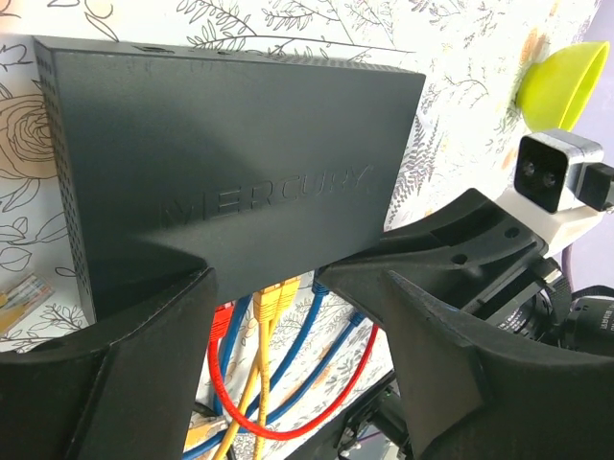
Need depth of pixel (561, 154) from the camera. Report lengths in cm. Maybe 21.0 cm.
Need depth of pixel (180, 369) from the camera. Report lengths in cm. Maybe 11.0 cm.
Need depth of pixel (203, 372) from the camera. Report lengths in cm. Maybe 22.9 cm.
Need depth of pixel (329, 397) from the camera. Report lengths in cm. Maybe 42.8 cm.
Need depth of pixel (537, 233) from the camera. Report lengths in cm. Maybe 21.8 cm.
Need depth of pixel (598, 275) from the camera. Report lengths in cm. Maybe 60.5 cm.
